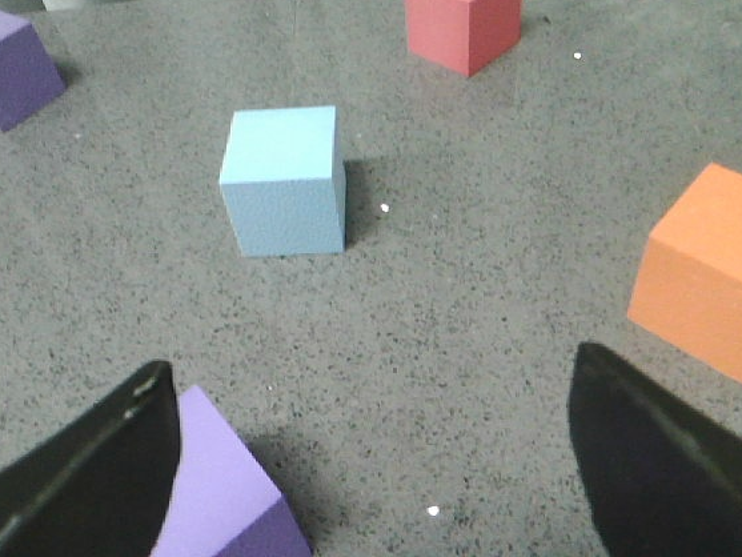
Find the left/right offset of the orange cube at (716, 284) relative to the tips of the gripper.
Right: 14.1 cm.

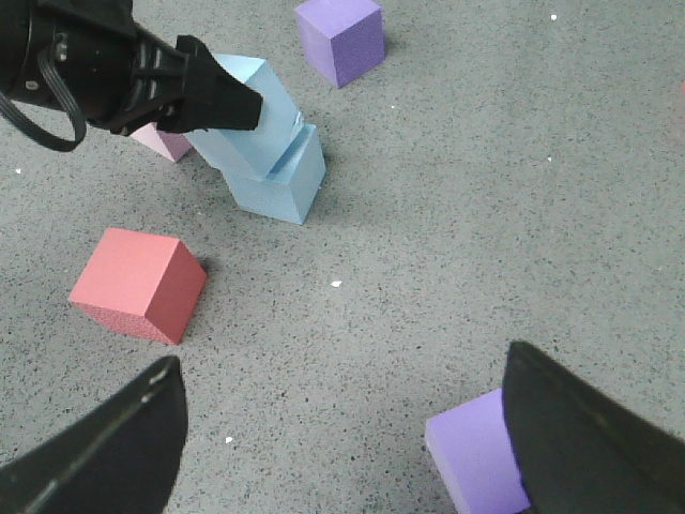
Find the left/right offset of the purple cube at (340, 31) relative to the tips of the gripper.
Left: 0.5 cm.

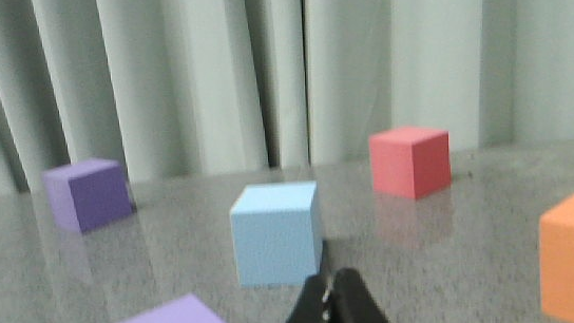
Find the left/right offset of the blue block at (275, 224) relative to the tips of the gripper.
Left: 4.3 cm.

